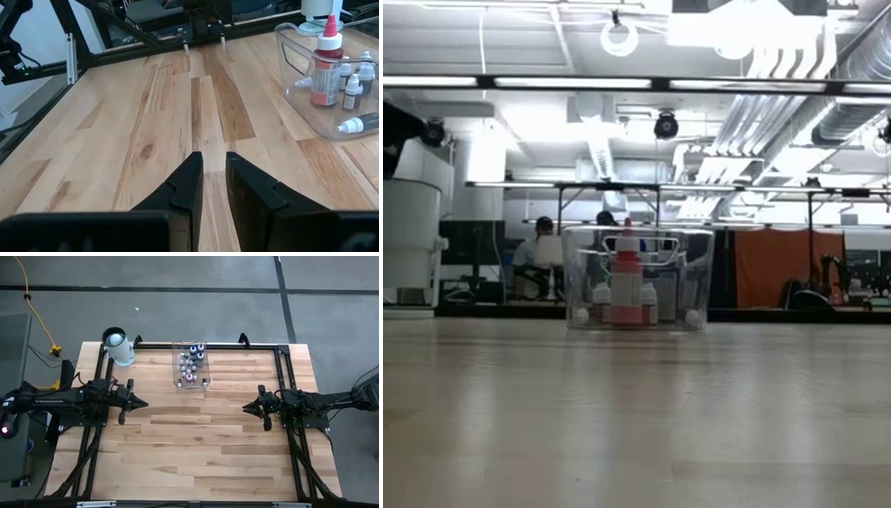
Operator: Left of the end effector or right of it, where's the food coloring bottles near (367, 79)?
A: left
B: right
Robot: B
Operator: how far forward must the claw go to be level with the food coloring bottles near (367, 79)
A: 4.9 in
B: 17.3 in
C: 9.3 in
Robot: C
